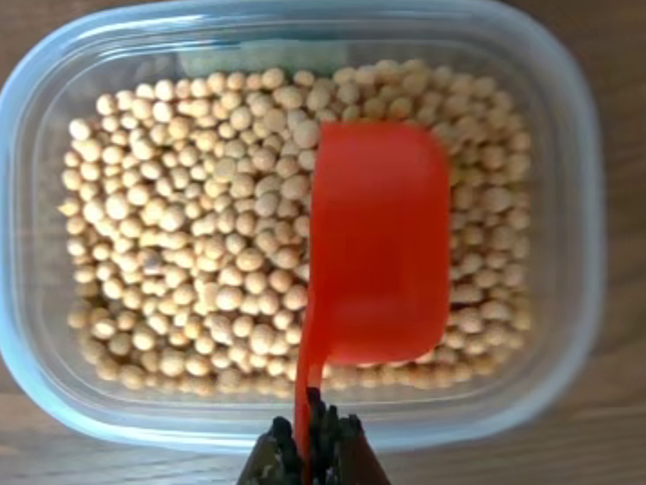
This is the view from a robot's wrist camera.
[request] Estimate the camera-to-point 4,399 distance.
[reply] 22.0 cm.
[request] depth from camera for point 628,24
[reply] 22.9 cm.
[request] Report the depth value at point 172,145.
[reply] 17.2 cm.
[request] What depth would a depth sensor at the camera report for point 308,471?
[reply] 8.3 cm.
